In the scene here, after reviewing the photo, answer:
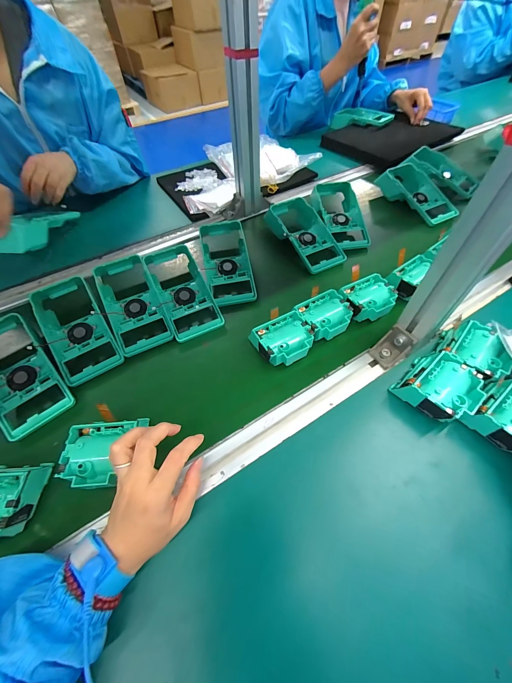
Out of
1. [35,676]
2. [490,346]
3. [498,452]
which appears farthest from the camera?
[490,346]

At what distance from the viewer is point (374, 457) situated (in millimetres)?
318

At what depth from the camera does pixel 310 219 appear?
0.565m

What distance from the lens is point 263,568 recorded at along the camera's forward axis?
28.3 cm

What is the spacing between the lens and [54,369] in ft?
1.245

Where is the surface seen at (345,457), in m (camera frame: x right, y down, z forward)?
(0.104, 0.135, 0.320)

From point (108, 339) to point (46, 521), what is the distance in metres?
0.231

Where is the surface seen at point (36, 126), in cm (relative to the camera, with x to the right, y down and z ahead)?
(-45.7, -44.8, 57.6)

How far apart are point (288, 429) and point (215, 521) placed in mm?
127

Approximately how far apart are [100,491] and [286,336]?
0.931 feet

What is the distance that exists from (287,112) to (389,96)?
356mm

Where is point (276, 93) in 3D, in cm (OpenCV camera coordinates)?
(6.1, -75.2, 83.7)

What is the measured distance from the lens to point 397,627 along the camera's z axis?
0.248 metres

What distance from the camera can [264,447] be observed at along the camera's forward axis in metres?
0.330

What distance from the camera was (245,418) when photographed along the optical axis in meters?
0.361

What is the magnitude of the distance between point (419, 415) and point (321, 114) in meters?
1.005

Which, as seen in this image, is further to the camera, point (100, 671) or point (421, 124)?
point (421, 124)

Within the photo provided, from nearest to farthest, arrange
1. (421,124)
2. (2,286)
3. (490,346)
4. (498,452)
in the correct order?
(498,452) < (490,346) < (2,286) < (421,124)

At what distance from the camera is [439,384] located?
32.8 cm

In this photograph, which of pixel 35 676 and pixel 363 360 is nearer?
pixel 35 676

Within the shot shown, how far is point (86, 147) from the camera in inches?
23.26

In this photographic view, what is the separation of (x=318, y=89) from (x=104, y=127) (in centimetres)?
60.9

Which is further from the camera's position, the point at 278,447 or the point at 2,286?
the point at 2,286
